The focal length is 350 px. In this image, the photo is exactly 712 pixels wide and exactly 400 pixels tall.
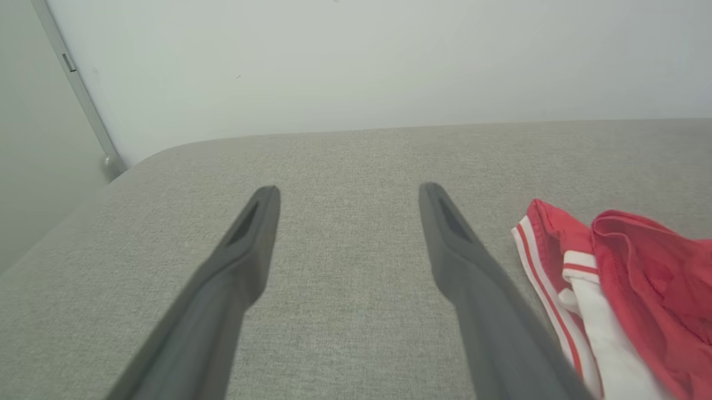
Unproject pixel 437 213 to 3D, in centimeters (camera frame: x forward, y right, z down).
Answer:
(9.0, 2.1, 0.3)

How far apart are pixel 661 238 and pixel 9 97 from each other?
0.88 metres

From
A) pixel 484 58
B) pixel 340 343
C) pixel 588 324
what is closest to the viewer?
pixel 588 324

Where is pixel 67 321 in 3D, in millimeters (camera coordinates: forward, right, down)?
(270, -216, 91)

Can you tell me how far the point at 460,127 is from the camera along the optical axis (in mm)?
477

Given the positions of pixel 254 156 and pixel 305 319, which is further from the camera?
pixel 254 156

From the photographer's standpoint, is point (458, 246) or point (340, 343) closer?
point (458, 246)

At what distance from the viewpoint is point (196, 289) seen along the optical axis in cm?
7.4

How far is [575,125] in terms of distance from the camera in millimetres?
444

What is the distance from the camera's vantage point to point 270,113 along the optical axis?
712 millimetres

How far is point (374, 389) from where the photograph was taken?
0.21 metres

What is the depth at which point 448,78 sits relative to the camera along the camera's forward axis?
2.054ft

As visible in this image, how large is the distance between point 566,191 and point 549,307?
14.4 centimetres

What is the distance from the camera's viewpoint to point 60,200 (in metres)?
0.69

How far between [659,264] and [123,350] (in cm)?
33.6

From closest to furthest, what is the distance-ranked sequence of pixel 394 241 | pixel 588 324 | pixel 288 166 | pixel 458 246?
pixel 458 246 → pixel 588 324 → pixel 394 241 → pixel 288 166

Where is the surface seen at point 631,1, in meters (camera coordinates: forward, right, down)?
(0.518, 0.453, -0.324)

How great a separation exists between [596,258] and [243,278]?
0.684 ft

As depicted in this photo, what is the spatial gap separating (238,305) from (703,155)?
0.48 m

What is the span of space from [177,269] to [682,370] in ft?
1.09

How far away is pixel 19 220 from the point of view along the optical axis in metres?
0.62

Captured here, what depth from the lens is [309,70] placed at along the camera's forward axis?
651 millimetres

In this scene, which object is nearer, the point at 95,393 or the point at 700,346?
the point at 700,346
